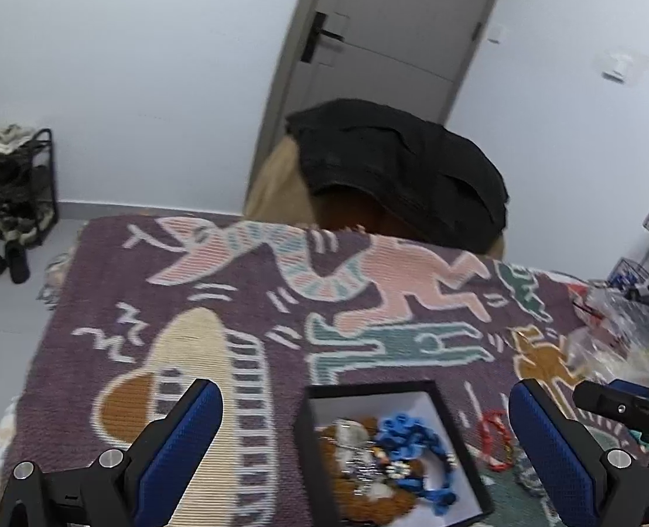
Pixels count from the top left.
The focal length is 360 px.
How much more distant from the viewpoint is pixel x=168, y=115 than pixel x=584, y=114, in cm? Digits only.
49.1
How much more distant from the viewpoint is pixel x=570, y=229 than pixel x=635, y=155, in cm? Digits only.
24.5
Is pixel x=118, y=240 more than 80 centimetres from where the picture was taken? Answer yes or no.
No.
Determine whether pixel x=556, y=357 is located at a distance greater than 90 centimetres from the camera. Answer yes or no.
No.
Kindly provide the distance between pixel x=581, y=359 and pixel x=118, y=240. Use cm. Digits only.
59.7
